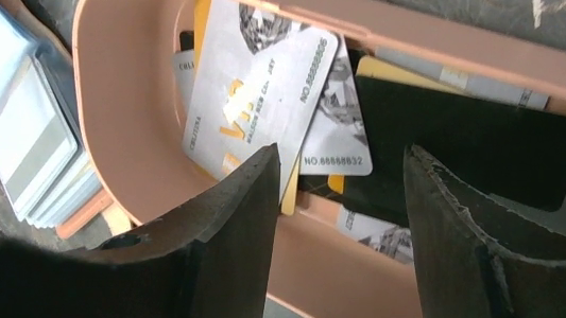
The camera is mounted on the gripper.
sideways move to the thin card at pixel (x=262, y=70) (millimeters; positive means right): -29
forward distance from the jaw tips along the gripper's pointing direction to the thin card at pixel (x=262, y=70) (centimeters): 3.3
